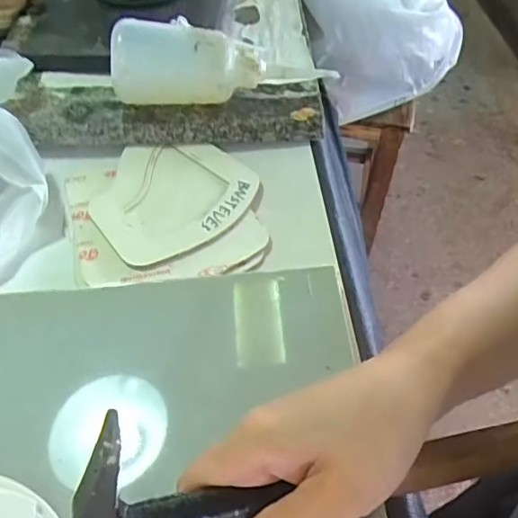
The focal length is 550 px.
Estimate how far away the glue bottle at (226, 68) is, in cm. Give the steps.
Opposite edges: (111, 70), (319, 70)
True size ~ 17.6 cm
Size in the image = 319 - 111 = 208 px
Distance from the camera = focal length * true size / size in the image = 550 * 17.6 / 208 = 46.5 cm
